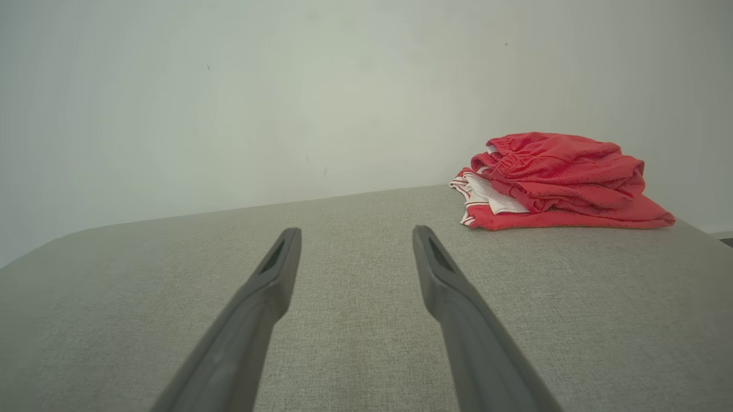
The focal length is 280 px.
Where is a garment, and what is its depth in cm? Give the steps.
Location: (566, 173)
Endpoints: (565, 134), (566, 225)
Size in the image = √((566 − 565)² + (225 − 134)²) = 91 px
Physical size ≈ 10.8 cm
Depth = focal length × physical size / size in the image = 280 × 10.8 / 91 = 33.2 cm
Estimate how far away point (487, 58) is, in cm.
53.1
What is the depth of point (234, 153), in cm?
63.3
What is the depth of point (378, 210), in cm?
40.4
